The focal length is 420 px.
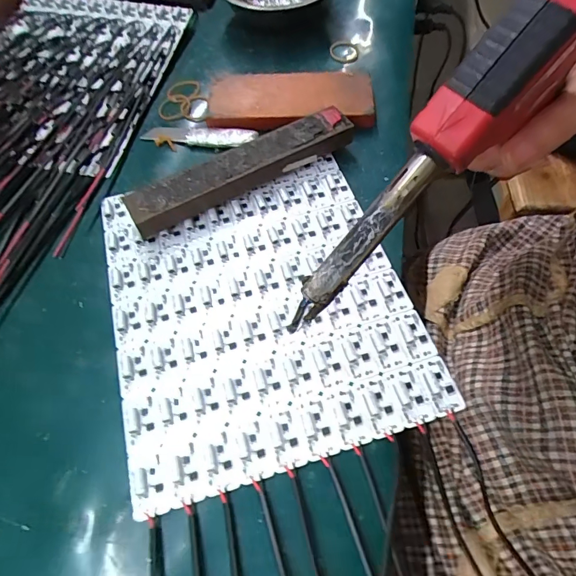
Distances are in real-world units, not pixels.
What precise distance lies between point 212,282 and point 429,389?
0.162m

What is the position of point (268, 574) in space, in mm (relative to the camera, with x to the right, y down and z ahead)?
(-10, 147, 214)

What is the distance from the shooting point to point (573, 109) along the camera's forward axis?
204 millimetres

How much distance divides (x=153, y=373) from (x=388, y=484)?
0.157 m

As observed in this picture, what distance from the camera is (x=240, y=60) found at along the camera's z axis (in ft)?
1.463

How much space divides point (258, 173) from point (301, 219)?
51mm

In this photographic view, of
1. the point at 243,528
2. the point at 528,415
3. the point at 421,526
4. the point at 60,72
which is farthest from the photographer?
the point at 60,72

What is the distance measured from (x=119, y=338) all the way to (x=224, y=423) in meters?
0.095

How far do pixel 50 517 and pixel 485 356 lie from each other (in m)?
0.302

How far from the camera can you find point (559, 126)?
0.205m

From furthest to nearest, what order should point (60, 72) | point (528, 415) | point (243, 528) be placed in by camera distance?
point (60, 72) → point (528, 415) → point (243, 528)

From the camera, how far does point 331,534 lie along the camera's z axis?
0.728 ft

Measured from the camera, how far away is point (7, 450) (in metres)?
0.247

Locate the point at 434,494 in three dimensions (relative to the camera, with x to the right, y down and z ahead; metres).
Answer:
(0.109, 0.154, 0.309)

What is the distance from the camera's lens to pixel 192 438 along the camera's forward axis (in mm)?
247

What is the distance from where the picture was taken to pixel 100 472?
24.0cm

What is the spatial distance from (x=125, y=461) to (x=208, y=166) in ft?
0.707

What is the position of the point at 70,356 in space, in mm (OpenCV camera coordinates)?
(-146, 46, 279)

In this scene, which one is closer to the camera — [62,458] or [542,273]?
[62,458]

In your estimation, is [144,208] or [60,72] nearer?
[144,208]

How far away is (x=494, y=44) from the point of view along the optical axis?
164 millimetres

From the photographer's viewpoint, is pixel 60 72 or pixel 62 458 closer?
pixel 62 458

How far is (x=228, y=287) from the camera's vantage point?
0.297 m
